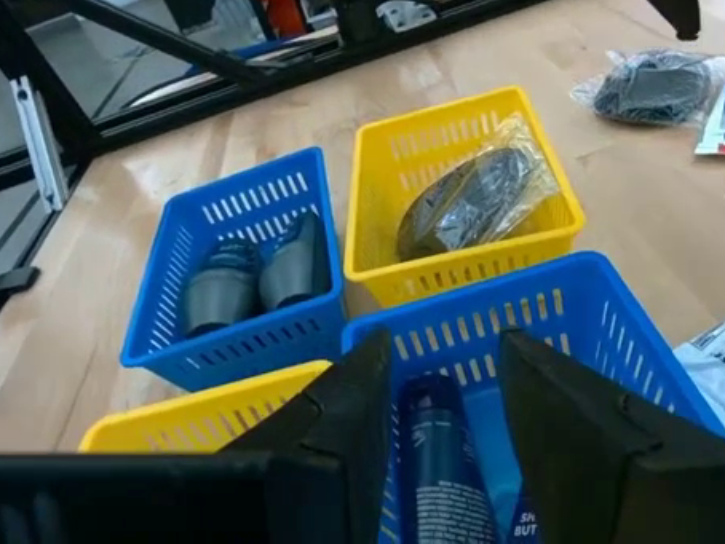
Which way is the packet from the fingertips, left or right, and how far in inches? Something like 1.4 in right.
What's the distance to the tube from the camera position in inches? The tube sits about 7.7 in away.
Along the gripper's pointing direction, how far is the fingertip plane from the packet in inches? 7.3 in more.
